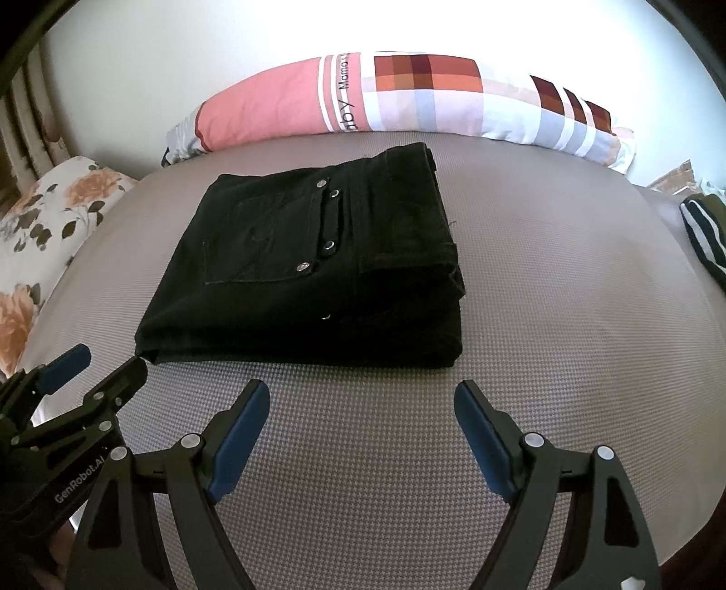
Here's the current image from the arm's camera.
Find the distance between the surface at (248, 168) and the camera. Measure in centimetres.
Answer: Somewhere near 39 cm.
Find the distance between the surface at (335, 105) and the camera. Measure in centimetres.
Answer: Somewhere near 38 cm.
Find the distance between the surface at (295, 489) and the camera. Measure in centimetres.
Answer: Somewhere near 14 cm.
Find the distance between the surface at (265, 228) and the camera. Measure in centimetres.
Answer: Somewhere near 23 cm.
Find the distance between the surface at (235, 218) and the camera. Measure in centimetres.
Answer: Somewhere near 25 cm.
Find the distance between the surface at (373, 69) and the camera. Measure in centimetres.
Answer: Somewhere near 33 cm.
